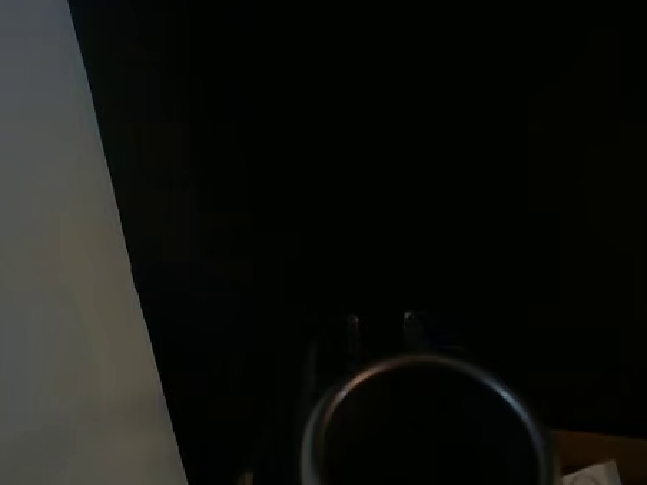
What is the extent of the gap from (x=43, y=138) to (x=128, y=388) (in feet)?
0.603

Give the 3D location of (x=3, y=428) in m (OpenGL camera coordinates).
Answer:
(-0.228, -0.133, -0.406)

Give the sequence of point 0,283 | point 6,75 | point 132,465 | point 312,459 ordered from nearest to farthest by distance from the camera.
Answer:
1. point 312,459
2. point 6,75
3. point 0,283
4. point 132,465

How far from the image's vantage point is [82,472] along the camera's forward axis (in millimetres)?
435

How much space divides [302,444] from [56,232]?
307mm

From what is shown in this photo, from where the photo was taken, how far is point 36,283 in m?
0.353

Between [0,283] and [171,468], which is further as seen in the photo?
[171,468]

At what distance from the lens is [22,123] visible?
29.9cm

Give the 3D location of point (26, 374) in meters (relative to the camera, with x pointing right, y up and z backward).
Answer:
(-0.200, -0.089, -0.386)

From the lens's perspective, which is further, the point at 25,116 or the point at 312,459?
the point at 25,116

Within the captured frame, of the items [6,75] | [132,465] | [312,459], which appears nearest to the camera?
[312,459]

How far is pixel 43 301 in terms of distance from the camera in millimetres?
359

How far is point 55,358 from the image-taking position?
0.382 metres

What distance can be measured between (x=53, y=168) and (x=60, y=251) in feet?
0.178

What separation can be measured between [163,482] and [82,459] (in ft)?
0.214

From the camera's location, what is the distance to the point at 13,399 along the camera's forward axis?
39.5 cm

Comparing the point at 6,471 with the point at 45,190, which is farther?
the point at 6,471

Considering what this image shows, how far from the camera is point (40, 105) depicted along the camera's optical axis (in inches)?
11.59

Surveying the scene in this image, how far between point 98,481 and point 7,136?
279 millimetres

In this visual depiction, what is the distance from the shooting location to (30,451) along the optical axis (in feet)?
1.374

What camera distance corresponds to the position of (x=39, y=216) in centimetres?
33.0

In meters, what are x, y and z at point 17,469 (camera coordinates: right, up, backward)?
(-0.231, -0.173, -0.427)

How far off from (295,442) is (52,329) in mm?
342
